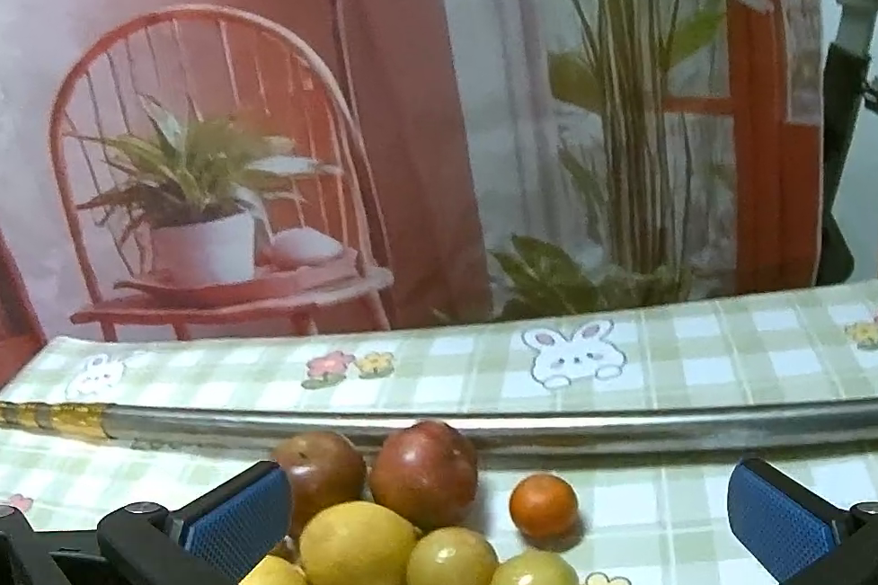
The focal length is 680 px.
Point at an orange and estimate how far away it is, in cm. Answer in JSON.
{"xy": [543, 501], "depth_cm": 35.0}
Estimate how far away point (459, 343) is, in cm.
55.0
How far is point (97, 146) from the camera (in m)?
0.669
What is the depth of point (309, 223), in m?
0.730
